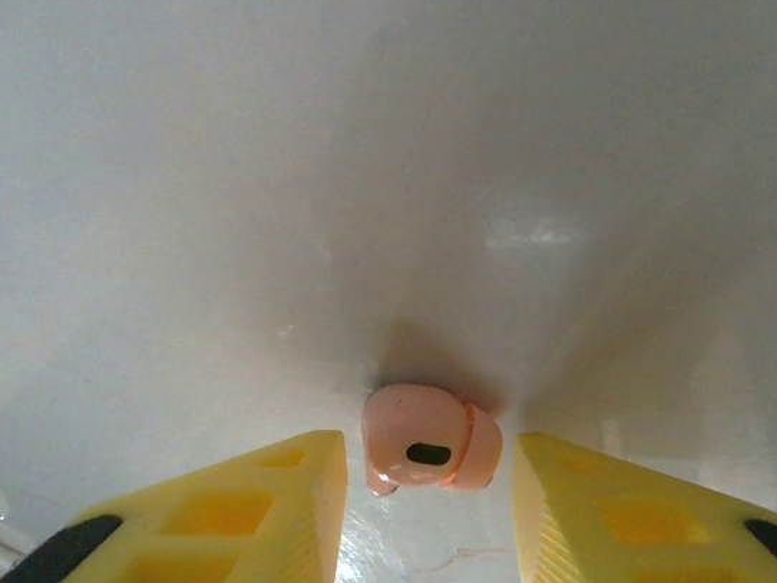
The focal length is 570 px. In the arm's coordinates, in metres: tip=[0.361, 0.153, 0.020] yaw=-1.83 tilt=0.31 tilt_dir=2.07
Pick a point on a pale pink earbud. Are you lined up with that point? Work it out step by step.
Pale pink earbud: pixel (425, 434)
Going straight down, the gripper lands at: (429, 457)
Gap right in the image ≈ 0.000 m
Gap up in the image ≈ 0.013 m
Image right, in the arm's axes = (cos(yaw), sin(yaw)) = (cos(-1.83), sin(-1.83)) = (-0.256, -0.967)
Image up, in the arm's axes = (-sin(yaw), cos(yaw)) = (0.967, -0.256)
Move = gap right * image right + gap up * image up = 0.000 * (-0.256, -0.967) + 0.013 * (0.967, -0.256) = (0.013, -0.003) m
Goal = tip + move = (0.361, 0.153) + (0.013, -0.003) = (0.374, 0.150) m
Distance to move = sqrt(0.013^2 + (-0.003)^2) = 0.013 m
Lined up (within 0.02 m)? 0.013 < 0.02, so yes
